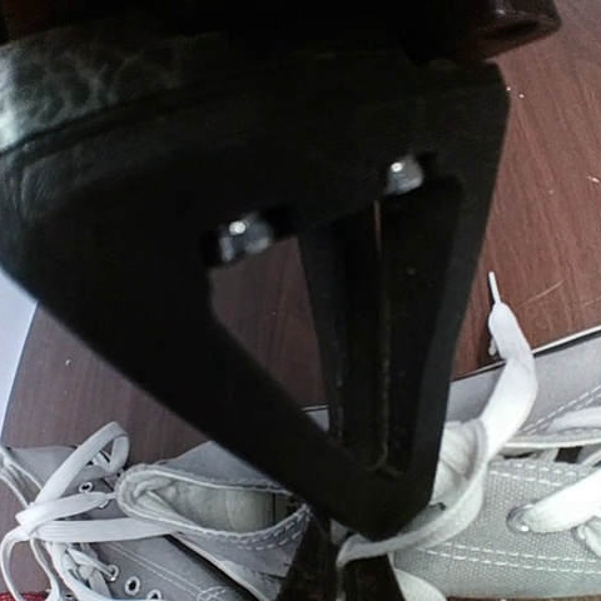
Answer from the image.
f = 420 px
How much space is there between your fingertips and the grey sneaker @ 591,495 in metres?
0.059
